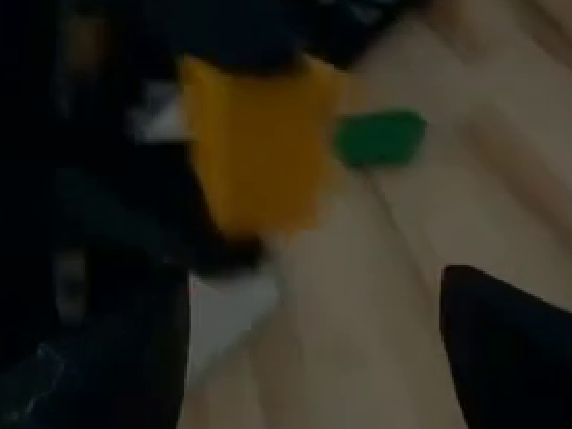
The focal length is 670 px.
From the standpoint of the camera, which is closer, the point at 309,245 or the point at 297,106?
the point at 297,106

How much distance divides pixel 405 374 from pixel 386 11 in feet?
0.93

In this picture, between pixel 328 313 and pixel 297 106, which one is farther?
pixel 328 313

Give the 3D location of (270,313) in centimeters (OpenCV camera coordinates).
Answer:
(-1.2, 7.0, 48.0)

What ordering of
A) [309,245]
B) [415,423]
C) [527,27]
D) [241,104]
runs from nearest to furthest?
[241,104]
[415,423]
[527,27]
[309,245]

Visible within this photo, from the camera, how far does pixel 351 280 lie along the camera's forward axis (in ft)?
1.44

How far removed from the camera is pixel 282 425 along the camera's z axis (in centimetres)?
42.4

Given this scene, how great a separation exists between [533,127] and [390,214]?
0.10 meters

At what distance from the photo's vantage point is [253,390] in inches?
18.00

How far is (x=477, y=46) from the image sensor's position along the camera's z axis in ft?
1.50

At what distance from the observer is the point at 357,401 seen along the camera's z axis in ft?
1.29

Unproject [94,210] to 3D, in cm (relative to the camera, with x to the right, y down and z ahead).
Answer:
(-4.1, -0.1, 14.4)

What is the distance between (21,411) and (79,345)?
0.050 ft

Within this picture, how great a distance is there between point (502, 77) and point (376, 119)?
0.281 feet

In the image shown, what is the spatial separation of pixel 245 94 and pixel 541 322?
5.3 centimetres

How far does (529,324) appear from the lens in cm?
8.4

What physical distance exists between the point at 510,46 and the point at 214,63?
0.38m

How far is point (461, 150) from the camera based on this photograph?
1.396 feet

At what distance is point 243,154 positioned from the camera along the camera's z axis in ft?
0.36

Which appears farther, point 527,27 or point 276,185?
point 527,27

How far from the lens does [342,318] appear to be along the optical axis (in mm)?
430

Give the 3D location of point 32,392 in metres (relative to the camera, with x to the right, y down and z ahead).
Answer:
(-0.024, 0.017, 0.064)

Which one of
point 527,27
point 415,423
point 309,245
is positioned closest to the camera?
point 415,423
